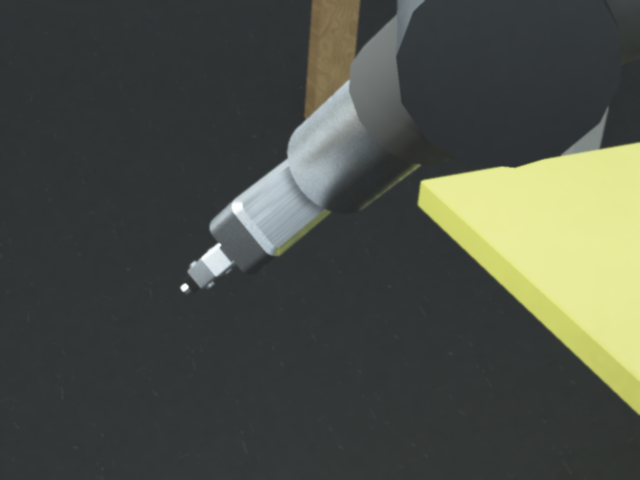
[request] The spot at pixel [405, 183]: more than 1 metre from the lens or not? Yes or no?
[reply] Yes.
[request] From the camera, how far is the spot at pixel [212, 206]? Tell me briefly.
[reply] Roughly 2.25 metres.
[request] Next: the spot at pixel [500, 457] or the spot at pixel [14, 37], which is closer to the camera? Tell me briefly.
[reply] The spot at pixel [500, 457] is in front.
